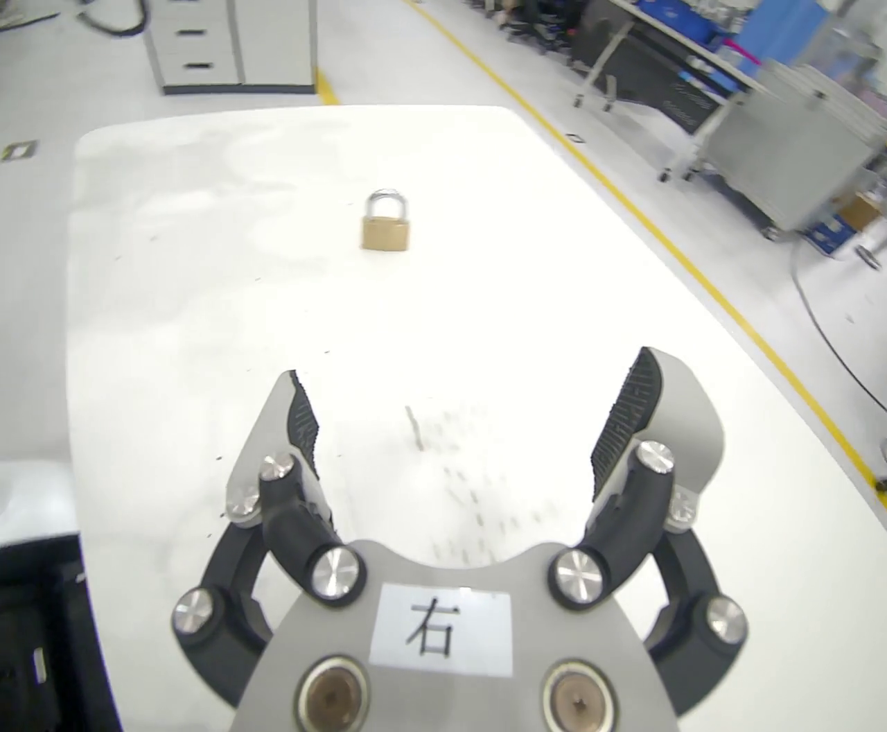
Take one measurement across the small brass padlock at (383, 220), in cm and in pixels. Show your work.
Actual span ~ 4.3 cm
Edge pixels: (362, 220), (409, 220)
Apparent span = 409 - 362 = 47 px
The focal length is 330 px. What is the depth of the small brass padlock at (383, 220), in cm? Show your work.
Depth = focal length * actual span / apparent span = 330 * 4.3 / 47 = 30.2 cm
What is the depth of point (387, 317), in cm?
28.4
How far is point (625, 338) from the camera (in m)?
0.330
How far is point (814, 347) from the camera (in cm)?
170.5
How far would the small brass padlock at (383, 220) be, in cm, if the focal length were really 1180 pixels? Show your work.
Depth = focal length * actual span / apparent span = 1180 * 4.3 / 47 = 108.0 cm
